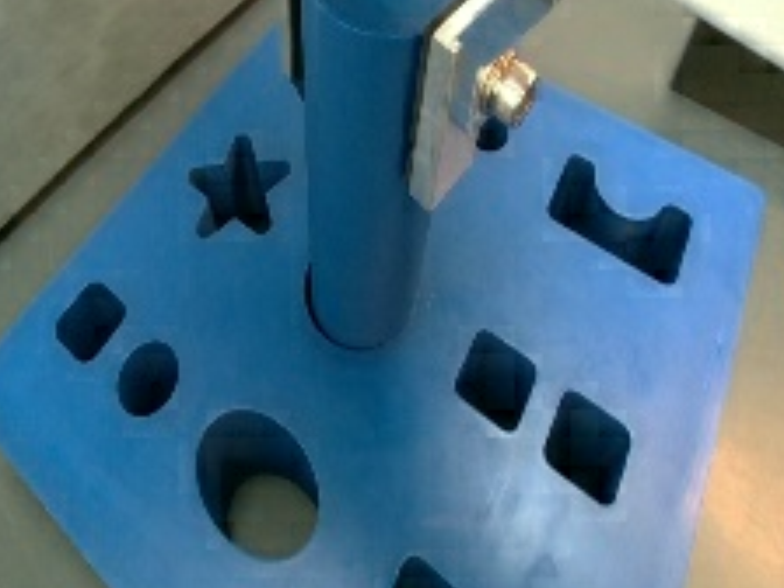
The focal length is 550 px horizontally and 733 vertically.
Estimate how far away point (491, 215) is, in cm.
22.2
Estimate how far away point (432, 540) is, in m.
0.166
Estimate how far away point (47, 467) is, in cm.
18.4
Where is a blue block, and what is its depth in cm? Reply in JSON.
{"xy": [526, 467], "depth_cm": 17.4}
